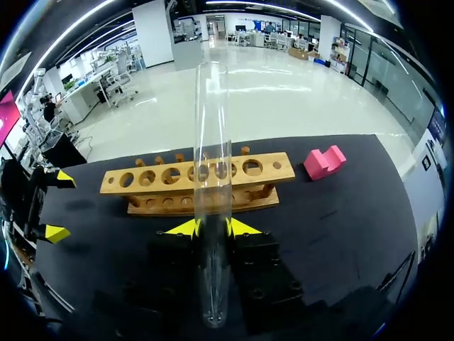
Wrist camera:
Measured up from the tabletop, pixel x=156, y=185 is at 8.3cm.
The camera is 21.2cm above the tabletop.
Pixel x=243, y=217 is 0.0cm above the tabletop.
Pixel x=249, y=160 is 8.3cm above the tabletop.
